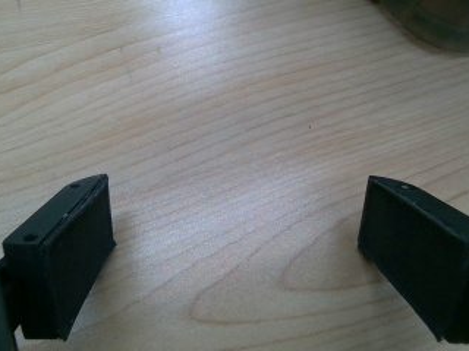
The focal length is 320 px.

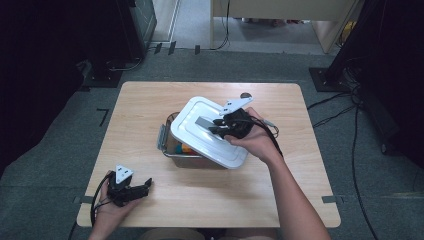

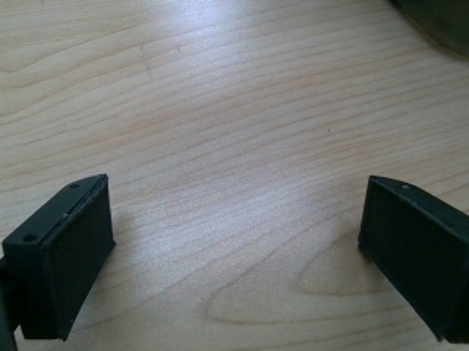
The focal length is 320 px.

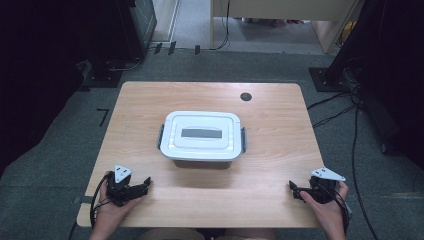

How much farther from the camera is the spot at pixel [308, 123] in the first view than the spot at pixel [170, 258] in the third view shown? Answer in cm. 2.9 centimeters
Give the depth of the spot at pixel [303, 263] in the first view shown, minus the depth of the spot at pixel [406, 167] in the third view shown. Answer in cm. -2.0 centimeters
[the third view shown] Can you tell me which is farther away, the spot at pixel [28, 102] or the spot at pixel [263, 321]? the spot at pixel [28, 102]
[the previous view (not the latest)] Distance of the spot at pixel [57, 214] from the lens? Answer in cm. 6.7 centimeters
